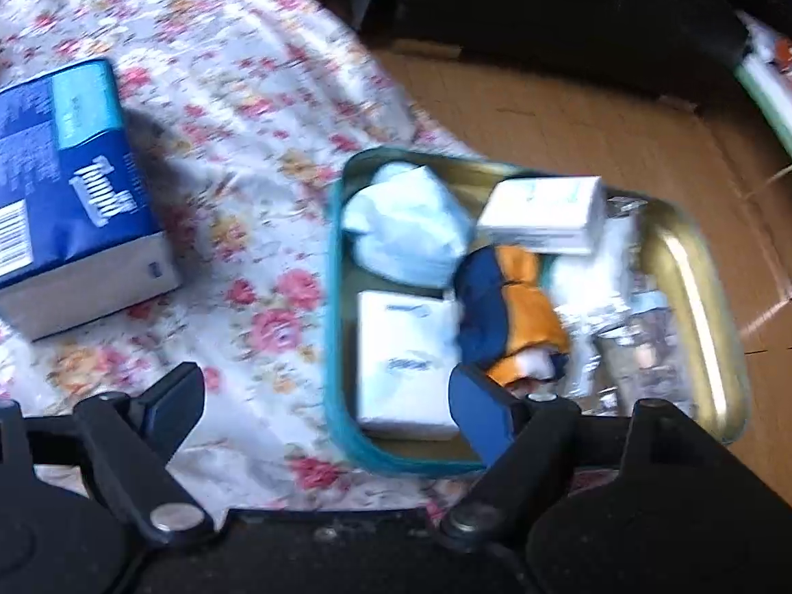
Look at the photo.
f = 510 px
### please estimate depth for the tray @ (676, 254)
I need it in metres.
Roughly 0.361 metres.

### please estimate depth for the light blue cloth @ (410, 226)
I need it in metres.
Roughly 0.290 metres.

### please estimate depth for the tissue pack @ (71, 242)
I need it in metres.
Roughly 0.220 metres.

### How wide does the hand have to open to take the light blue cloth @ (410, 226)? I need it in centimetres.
Roughly 7.6 centimetres.

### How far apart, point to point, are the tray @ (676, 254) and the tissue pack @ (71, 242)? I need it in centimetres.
Roughly 44.0 centimetres.

